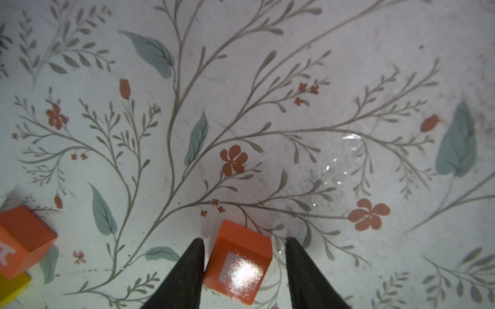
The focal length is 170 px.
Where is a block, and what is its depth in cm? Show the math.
Pixel: (239, 261)
Edge pixels: (212, 251), (265, 274)
Size in the image = sqrt((265 - 212)^2 + (274 - 251)^2) = 58 px
Real size ≈ 2.9 cm
Distance from the camera = focal length * real size / size in the image = 170 * 2.9 / 58 = 8.5 cm
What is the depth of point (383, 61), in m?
0.078
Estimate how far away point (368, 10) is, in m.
0.076
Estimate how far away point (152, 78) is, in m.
0.091
